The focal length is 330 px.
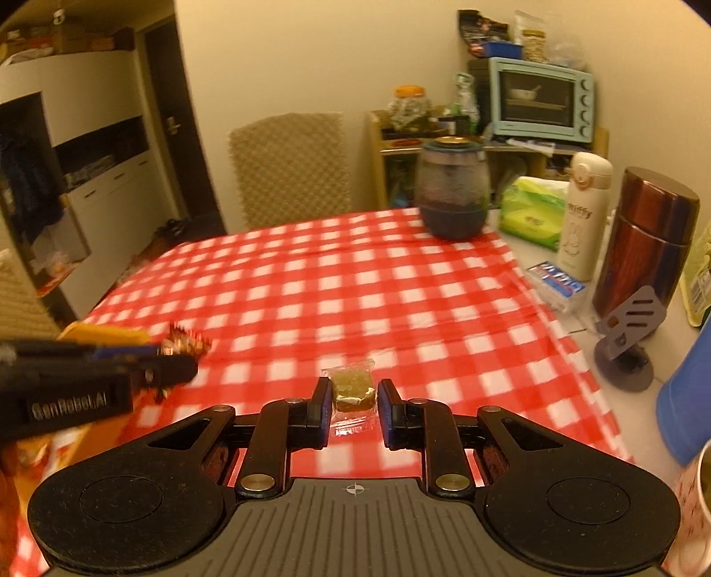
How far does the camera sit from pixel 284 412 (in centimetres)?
8.9

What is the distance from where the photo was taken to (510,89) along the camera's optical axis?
88.8 centimetres

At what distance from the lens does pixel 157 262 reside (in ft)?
2.113

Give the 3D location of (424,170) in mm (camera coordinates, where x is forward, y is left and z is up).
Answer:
(511, -115, 225)

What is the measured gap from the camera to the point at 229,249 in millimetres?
636

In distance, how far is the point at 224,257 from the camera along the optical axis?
0.608 m

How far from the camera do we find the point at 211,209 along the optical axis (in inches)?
121.79

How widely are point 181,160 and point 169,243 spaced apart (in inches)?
35.01

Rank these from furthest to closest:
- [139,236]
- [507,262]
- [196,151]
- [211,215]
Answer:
[211,215] → [196,151] → [139,236] → [507,262]

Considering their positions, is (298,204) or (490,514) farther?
(298,204)

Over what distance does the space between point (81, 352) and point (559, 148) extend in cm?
135.6

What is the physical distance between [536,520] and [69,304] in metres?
2.462

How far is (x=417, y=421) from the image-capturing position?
96mm

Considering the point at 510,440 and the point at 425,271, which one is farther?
the point at 425,271

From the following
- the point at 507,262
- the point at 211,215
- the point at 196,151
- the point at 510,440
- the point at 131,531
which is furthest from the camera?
the point at 211,215

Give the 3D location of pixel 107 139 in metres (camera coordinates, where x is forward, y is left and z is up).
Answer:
(1.967, 2.103, 1.422)

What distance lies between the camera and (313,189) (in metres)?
1.185

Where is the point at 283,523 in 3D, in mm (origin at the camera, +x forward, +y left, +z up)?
(46, 12, -36)

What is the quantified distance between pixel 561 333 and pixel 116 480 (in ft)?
1.368

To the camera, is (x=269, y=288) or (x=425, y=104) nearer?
(x=269, y=288)

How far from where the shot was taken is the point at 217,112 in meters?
1.179

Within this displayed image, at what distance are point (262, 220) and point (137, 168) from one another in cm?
209.4

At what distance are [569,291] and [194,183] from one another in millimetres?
3400
